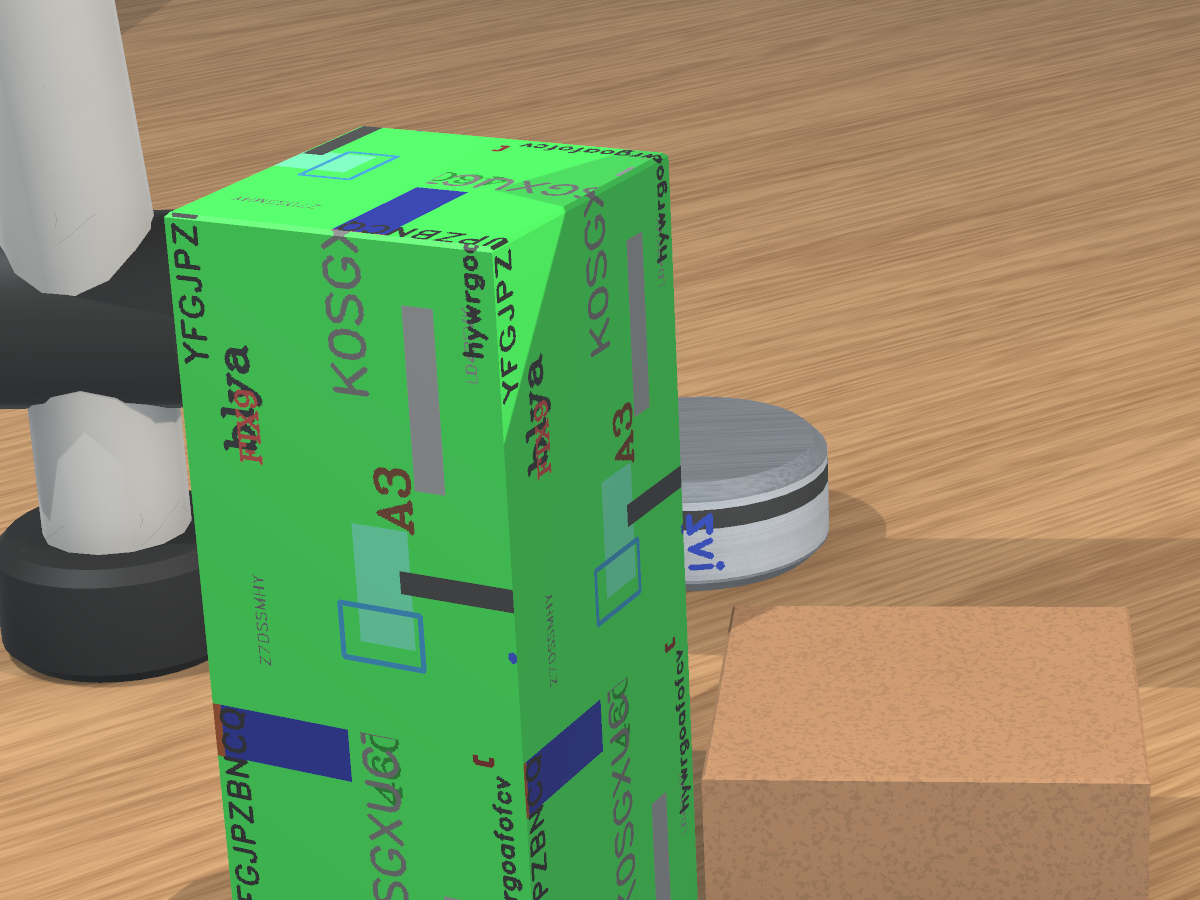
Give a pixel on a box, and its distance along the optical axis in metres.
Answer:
(927, 756), 0.668 metres

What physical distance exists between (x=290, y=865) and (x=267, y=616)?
0.052 meters

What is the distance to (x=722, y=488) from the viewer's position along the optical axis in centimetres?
89.2

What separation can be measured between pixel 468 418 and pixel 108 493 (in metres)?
0.352

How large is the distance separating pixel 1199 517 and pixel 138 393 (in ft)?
1.096

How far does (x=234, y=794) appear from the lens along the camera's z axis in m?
0.577

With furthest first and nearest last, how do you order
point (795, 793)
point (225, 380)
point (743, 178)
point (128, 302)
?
point (743, 178) → point (128, 302) → point (795, 793) → point (225, 380)

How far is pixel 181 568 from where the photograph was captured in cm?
85.5

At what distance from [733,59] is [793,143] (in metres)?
0.179

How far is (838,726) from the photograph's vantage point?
0.684 meters

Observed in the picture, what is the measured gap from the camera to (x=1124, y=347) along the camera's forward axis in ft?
3.605

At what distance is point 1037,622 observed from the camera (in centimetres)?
73.4

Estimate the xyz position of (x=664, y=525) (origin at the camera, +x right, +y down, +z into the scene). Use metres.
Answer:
(0.012, 0.015, 0.581)

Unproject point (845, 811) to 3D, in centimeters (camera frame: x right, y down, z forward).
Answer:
(5.4, 8.0, 66.3)

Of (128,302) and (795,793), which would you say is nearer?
(795,793)

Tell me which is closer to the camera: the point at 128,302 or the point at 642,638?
the point at 642,638

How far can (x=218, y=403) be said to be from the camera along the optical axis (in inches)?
21.54

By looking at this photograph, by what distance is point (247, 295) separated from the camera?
0.536 meters
